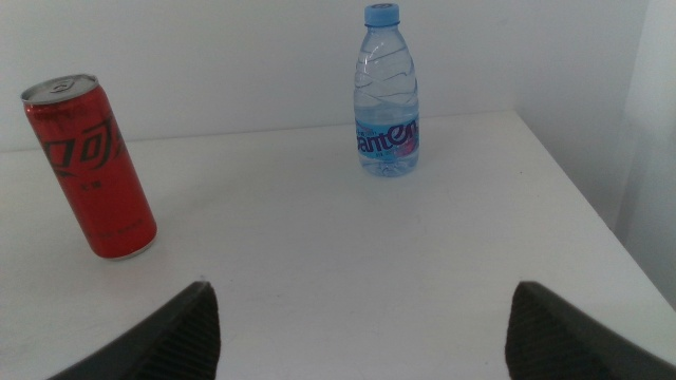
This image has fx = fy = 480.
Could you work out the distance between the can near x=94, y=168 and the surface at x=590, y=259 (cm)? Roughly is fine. Straight line: 38 cm.
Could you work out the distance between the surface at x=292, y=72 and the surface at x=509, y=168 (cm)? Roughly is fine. Straight line: 29 cm.
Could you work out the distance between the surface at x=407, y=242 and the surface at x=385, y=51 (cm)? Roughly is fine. Straight line: 17 cm.
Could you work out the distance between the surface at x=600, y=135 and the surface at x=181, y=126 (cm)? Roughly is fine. Straight line: 56 cm.
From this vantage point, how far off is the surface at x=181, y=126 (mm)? Maybe 641 mm.
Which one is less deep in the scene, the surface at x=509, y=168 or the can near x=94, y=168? Going with the can near x=94, y=168.
